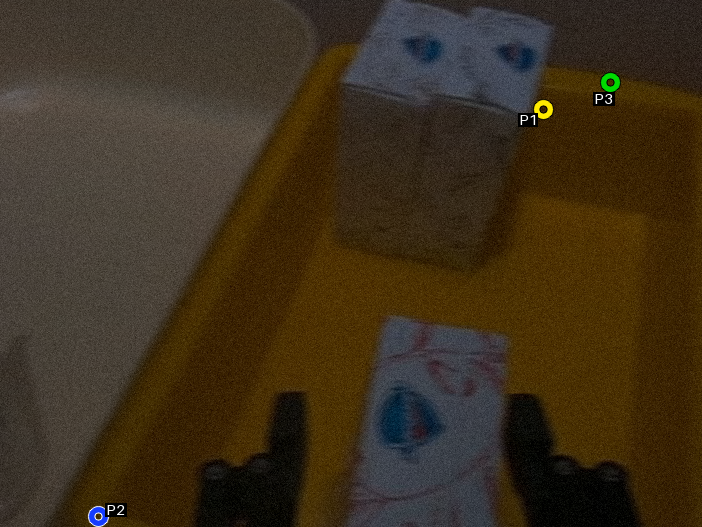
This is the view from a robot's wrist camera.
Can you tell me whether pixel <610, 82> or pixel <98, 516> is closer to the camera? pixel <98, 516>
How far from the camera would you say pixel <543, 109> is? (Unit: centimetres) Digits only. 29.4
